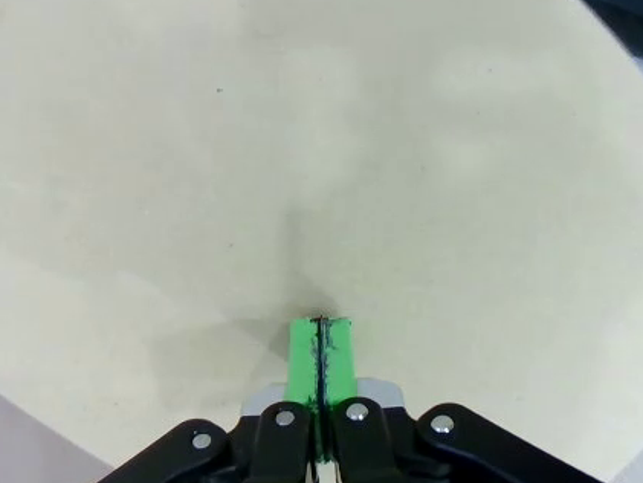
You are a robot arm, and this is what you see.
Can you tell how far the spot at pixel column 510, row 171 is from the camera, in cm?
About 15.0 cm
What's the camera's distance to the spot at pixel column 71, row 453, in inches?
About 12.4 in
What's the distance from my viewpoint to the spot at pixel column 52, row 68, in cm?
About 13.4 cm
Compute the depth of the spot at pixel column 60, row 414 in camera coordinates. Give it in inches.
About 6.8 in
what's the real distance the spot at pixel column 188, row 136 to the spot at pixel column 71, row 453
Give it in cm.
About 27.4 cm
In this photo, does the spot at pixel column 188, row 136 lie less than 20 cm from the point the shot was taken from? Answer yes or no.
Yes
